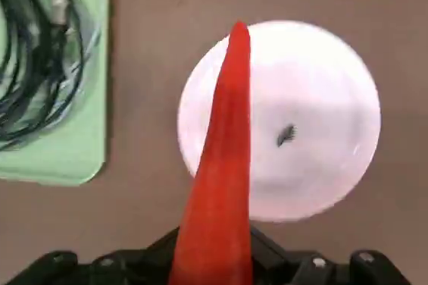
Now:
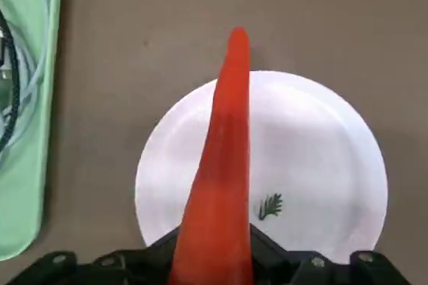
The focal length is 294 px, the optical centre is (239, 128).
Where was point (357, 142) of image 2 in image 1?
[354, 81]
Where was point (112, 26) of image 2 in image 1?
out of view
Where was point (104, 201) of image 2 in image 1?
[152, 138]
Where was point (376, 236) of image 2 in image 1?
[370, 157]
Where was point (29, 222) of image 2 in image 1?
[94, 156]
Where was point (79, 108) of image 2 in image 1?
[129, 63]
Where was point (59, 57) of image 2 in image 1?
[110, 22]
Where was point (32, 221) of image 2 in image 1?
[96, 155]
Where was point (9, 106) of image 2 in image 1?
[76, 61]
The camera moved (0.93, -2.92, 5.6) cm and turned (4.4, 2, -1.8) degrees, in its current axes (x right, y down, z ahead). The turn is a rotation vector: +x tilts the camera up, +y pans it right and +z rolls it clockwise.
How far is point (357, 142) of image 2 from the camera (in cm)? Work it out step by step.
Same point in image 1: (354, 81)
Lens distortion: small
Corrected for the turn = (354, 81) rotated by (-4.4, -2, 1.8) degrees = (342, 108)
Shift in y = 108 - 142 = -34 px
Pixels from centre = 108 - 128 = -20 px
Depth = (focal length * move down - pixels from centre * move ahead) / shift = (294 * (-2.92) - (-20) * 5.6) / (-34) = (-858.48 - (-112)) / (-34) = -746.48 / (-34) = 22.0 cm
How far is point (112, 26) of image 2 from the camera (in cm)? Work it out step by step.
Same point in image 1: out of view, so can't triangulate
Estimated depth ≈ 22.0 cm
